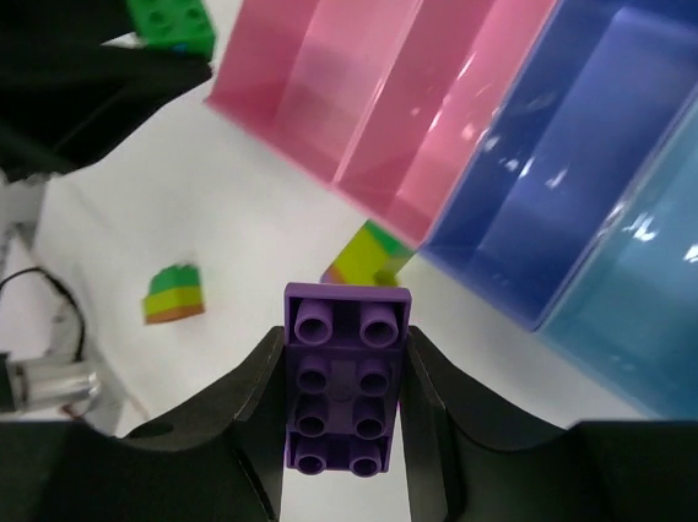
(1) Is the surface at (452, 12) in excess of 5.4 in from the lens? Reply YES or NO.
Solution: YES.
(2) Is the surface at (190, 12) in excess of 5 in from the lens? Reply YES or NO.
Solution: YES.
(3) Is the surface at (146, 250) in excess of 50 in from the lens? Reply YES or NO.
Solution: NO.
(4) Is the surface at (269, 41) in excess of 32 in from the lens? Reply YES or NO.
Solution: NO.
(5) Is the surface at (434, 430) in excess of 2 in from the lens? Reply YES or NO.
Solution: YES.
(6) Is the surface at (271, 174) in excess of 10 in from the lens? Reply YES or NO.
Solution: YES.
